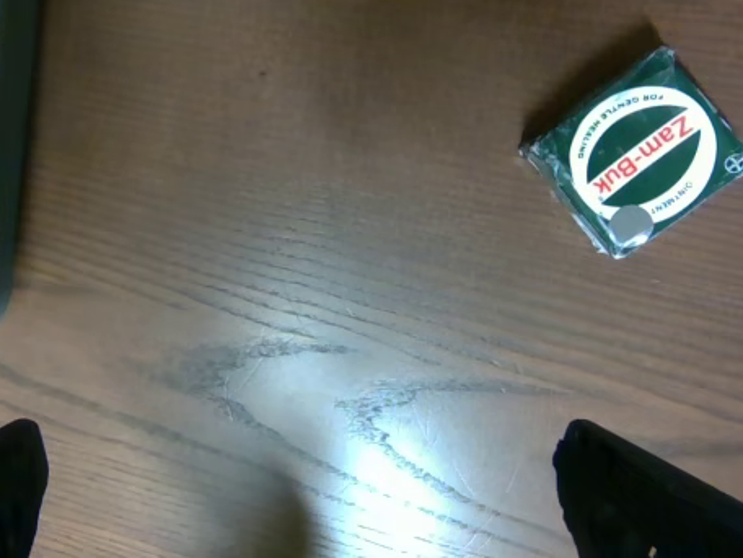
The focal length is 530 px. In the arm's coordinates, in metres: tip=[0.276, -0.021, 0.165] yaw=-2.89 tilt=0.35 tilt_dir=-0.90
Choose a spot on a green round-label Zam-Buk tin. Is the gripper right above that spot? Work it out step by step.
Green round-label Zam-Buk tin: pixel (644, 150)
Spot straight below the gripper: (345, 284)
Gap right in the picture ≈ 0.122 m
Gap up in the picture ≈ 0.065 m
Picture right, in the arm's axes = (cos(yaw), sin(yaw)) = (cos(-2.89), sin(-2.89)) = (-0.969, -0.249)
Picture up, in the arm's axes = (-sin(yaw), cos(yaw)) = (0.249, -0.969)
Move = gap right × picture right + gap up × picture up = 0.122 × (-0.969, -0.249) + 0.065 × (0.249, -0.969) = (-0.102, -0.093) m
Target = tip + move = (0.276, -0.021) + (-0.102, -0.093) = (0.174, -0.114) m
Distance to move = √((-0.102)² + (-0.093)²) = 0.138 m
Lined up (within 0.02 m)? 0.138 ≥ 0.02, so no
